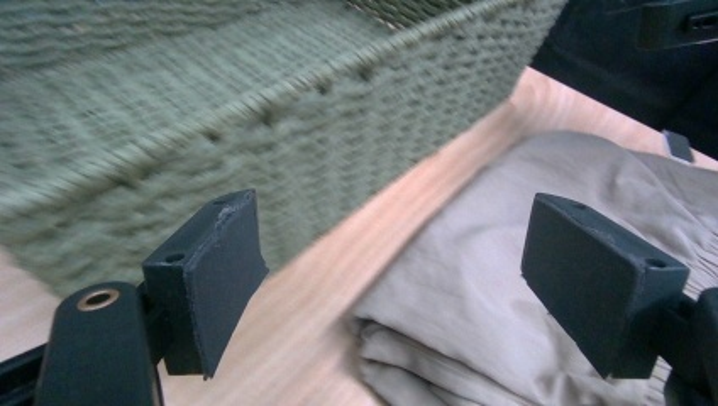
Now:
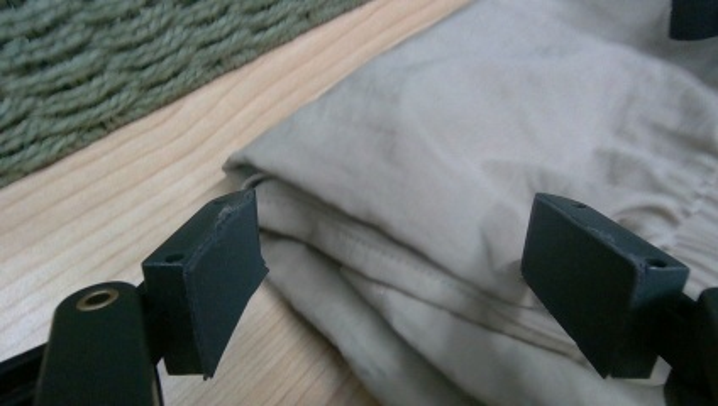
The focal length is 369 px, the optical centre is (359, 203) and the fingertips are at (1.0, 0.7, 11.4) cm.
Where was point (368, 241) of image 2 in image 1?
[456, 371]
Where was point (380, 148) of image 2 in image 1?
[454, 307]
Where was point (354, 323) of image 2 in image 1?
out of view
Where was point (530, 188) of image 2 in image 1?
[547, 323]
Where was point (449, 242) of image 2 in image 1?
[508, 371]
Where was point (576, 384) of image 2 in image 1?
out of view
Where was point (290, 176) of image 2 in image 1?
[403, 329]
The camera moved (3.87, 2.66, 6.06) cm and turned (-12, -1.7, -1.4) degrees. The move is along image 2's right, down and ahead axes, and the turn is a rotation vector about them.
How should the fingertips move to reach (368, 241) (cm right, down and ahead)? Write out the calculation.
Match in image 1: (456, 371)
Lens distortion: small
Corrected for the turn = (456, 371) rotated by (12, 1.7, 1.4) degrees = (458, 288)
Parallax in x = 458 − 368 = 90 px
Pixels from centre = 458 − 359 = 99 px
Depth = (focal length × move right − pixels from centre × move ahead) / parallax = (369 × 3.87 − 99 × 6.06) / 90 = (1428.03 − 599.94) / 90 = 828.09 / 90 = 9.2 cm
Right of the camera = (x − centre x) × depth / focal length = (368 − 359) × 9.2 / 369 = 0.2 cm
Down from the camera = (y − centre y) × depth / focal length = (241 − 203) × 9.2 / 369 = 0.9 cm
From the fingertips = (right, down, depth) − fingertips = (0.2, 0.9, 9.2) − (1.0, 0.7, 11.4) = (-0.8, 0.2, -2.2) cm
Would the fingertips close on that exact spot? yes
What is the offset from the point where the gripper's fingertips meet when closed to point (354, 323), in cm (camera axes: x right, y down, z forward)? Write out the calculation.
Match in image 1: out of view, so can't triangulate
Depth ≈ 10.5 cm
Right of the camera = (x − centre x) × depth / focal length = (354 − 359) × 10.5 / 369 = -0.1 cm
Down from the camera = (y − centre y) × depth / focal length = (323 − 203) × 10.5 / 369 = 3.4 cm
From the fingertips = (right, down, depth) − fingertips = (-0.1, 3.4, 10.5) − (1.0, 0.7, 11.4) = (-1.1, 2.7, -0.9) cm
Would the fingertips close on that exact spot? no
